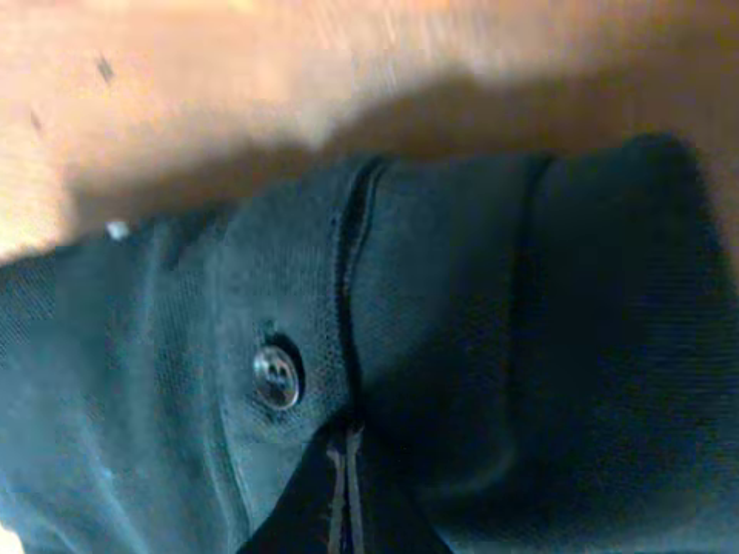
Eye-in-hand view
Prompt: Depth check: which is nearer the camera, point (120, 305) or the button seen at (274, 374)? Format: JSON
Response: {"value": "button seen at (274, 374)"}

Prompt: Depth check: which is nearer the camera, point (145, 443) or point (438, 251)? Format: JSON
Response: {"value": "point (438, 251)"}

Prompt: Depth check: which is nearer the camera, point (133, 173) or point (635, 165)? Format: JSON
Response: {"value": "point (635, 165)"}

Prompt: Depth check: which is nearer the camera, point (119, 111) or point (188, 451)? Format: JSON
Response: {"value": "point (188, 451)"}

Prompt: Calculate the distance from the button seen at (274, 374) to point (120, 305). Give it in m. Format: JSON
Response: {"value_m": 0.050}

Prompt: Tell me the distance between point (188, 451) and point (119, 111). Give it in m. Format: JSON
Response: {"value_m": 0.101}

